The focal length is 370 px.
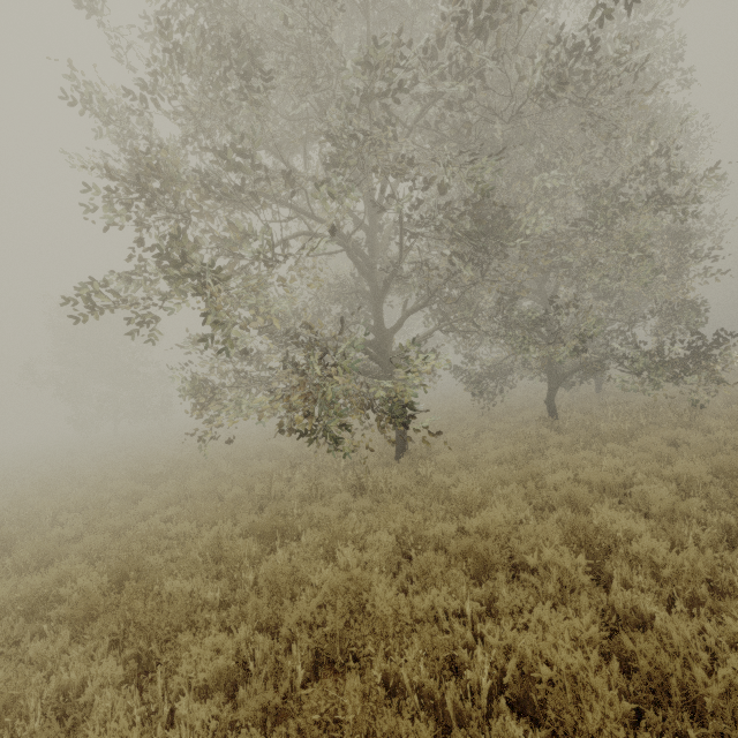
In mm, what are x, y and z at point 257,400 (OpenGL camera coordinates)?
(-2299, -655, -7625)

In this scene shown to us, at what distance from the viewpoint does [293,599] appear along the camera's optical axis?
463 centimetres

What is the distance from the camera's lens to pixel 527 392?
79.7 feet

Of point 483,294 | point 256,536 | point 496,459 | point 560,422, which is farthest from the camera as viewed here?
point 483,294

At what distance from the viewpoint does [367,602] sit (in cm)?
429

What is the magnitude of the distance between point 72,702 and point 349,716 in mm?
3030

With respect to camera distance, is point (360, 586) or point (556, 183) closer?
point (360, 586)

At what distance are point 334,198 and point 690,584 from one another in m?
6.77

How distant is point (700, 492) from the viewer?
233 inches

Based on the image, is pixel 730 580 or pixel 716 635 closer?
pixel 716 635

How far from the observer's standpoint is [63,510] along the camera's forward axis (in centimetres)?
966

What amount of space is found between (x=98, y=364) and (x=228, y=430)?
50.6ft

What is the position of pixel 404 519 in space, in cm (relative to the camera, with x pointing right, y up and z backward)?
(57, -245, -600)

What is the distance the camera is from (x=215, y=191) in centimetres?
698

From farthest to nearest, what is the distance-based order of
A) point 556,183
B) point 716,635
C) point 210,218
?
point 556,183, point 210,218, point 716,635

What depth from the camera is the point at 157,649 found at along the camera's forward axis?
4133mm

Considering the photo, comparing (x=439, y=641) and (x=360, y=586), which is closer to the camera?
(x=439, y=641)

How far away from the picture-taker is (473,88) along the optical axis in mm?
7082

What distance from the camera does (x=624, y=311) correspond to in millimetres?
13336

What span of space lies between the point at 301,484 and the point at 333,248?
23.9 m

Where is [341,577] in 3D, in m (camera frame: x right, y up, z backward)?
(-0.34, -2.61, -4.62)

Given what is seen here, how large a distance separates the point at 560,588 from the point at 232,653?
3.61 m

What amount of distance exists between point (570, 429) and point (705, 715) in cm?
998
